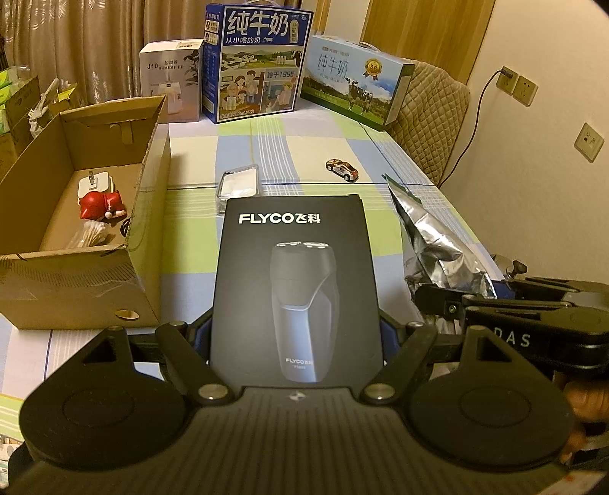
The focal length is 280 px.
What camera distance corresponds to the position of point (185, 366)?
2.70 inches

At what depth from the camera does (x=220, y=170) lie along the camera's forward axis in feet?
1.572

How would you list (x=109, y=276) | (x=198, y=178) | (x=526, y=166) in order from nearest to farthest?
(x=109, y=276) → (x=198, y=178) → (x=526, y=166)

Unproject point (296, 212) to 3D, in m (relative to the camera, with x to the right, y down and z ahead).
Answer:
(-0.001, -0.015, 0.145)

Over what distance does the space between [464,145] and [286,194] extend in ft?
2.941

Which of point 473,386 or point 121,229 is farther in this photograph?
point 121,229

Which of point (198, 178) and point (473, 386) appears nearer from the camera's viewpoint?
point (473, 386)

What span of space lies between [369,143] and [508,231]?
2.087 feet

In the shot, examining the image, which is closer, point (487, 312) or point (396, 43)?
point (487, 312)

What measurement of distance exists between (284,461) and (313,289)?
0.086 m

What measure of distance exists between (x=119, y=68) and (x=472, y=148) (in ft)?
6.051

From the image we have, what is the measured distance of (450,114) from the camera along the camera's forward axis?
892mm

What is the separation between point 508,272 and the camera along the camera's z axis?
64.4 cm

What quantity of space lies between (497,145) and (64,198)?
4.070 feet

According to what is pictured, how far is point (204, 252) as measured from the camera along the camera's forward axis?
353 mm

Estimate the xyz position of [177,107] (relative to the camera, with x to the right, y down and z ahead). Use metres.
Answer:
(-0.269, -0.300, 0.551)

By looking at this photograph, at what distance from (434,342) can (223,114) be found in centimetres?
63.3

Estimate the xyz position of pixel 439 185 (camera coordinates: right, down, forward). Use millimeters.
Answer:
(617, -242, 1118)

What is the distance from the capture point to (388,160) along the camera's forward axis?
0.603 m

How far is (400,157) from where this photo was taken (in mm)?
628

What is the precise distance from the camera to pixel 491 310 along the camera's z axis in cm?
12.1

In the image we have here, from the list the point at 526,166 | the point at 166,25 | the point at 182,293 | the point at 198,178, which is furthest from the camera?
the point at 166,25

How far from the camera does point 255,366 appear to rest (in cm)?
10.6
